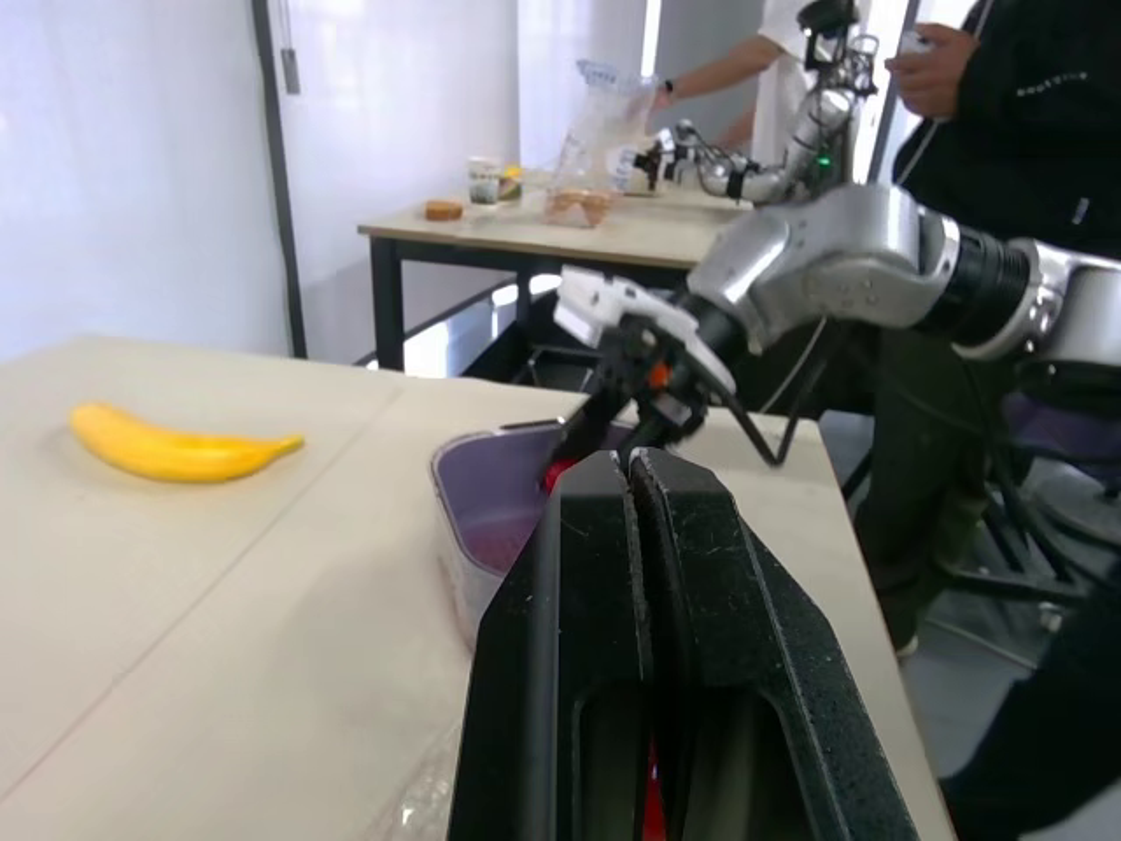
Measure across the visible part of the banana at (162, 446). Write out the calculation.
Real size ≈ 14.8 cm
Opposite edges: (75, 432), (266, 464)
Size in pixels = sqrt((266 - 75)^2 + (464 - 432)^2) = 194 px
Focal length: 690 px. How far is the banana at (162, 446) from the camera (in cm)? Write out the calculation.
Distance = focal length * real size / size in pixels = 690 * 14.8 / 194 = 52.6 cm
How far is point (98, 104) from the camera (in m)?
0.86
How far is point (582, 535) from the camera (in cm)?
7.0
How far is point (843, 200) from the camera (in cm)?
34.1
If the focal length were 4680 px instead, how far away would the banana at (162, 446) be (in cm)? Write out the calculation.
Distance = focal length * real size / size in pixels = 4680 * 14.8 / 194 = 357.0 cm
